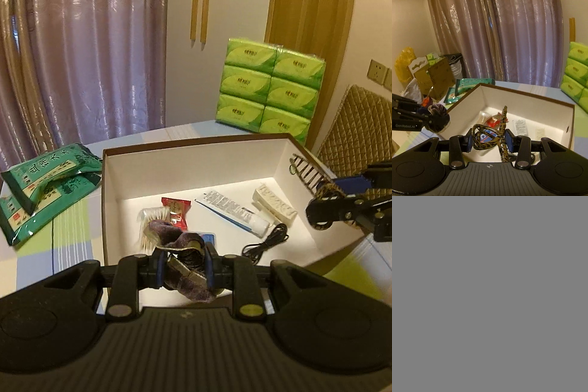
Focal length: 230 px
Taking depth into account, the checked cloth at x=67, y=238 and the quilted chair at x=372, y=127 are 41.4in apart.
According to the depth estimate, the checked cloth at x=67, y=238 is 13.1in from the camera.
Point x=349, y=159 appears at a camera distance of 31.8in.
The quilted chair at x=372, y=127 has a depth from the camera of 26.4in.
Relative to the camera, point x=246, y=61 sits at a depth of 19.8in.
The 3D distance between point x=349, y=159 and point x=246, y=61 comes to 25.6in.
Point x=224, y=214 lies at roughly 15.2in from the camera.
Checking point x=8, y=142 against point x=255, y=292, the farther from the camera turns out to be point x=8, y=142.
